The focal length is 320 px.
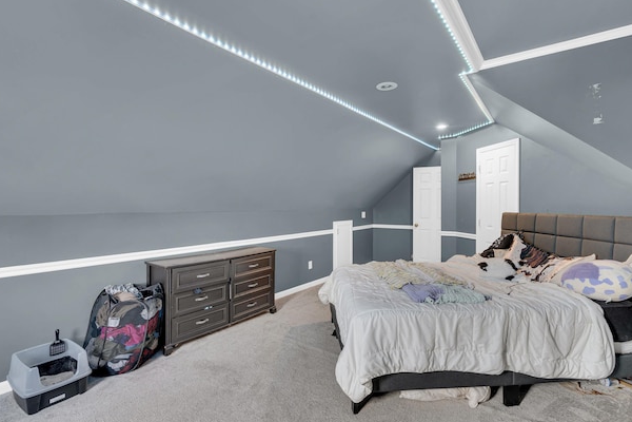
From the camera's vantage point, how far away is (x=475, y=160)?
15.9 feet

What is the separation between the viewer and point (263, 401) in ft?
7.28

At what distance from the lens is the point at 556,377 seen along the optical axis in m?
2.09

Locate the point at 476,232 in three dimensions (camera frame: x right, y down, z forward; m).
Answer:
(2.41, 0.32, 4.76)

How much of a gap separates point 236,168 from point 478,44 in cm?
234

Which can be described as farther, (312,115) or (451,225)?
(451,225)

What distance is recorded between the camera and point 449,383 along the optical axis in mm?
2086

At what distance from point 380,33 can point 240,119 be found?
131cm

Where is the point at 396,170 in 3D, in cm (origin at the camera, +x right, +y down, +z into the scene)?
(146, -73, 578)

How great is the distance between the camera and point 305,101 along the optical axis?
293cm

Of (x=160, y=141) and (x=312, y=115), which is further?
(x=312, y=115)

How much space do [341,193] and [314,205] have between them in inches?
20.8

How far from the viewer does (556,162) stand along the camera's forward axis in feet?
11.3

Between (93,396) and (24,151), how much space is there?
1.72 metres

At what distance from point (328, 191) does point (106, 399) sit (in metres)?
3.48

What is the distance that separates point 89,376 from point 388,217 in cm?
534

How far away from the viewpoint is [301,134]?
11.0 feet

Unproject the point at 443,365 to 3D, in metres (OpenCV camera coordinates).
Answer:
(0.82, 0.99, 2.04)

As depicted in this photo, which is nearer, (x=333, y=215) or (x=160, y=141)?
(x=160, y=141)

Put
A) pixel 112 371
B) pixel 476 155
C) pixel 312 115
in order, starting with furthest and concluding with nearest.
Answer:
pixel 476 155 → pixel 312 115 → pixel 112 371

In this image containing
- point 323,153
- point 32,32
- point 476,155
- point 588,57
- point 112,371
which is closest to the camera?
point 32,32

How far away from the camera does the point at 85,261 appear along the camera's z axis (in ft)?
9.02

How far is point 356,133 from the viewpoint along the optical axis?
393 cm
